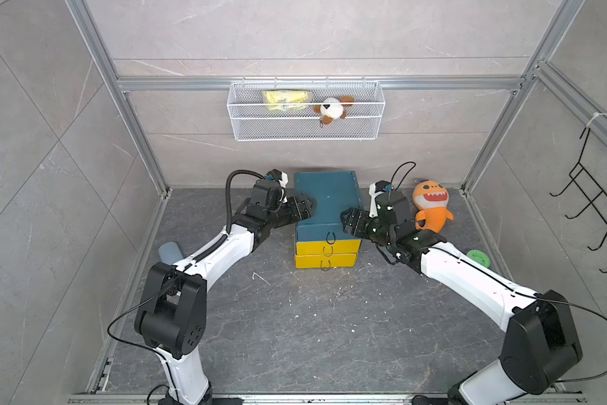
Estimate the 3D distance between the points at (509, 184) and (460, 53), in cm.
44.9
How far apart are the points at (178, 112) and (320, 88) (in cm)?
46.2
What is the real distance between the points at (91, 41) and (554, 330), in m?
1.170
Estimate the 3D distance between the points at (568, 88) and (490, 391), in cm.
73.5
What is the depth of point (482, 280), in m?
0.510
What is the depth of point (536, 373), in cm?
43.7
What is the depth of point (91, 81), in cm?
86.0
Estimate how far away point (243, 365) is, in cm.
82.8
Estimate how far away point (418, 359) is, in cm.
84.0
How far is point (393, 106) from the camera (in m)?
1.007
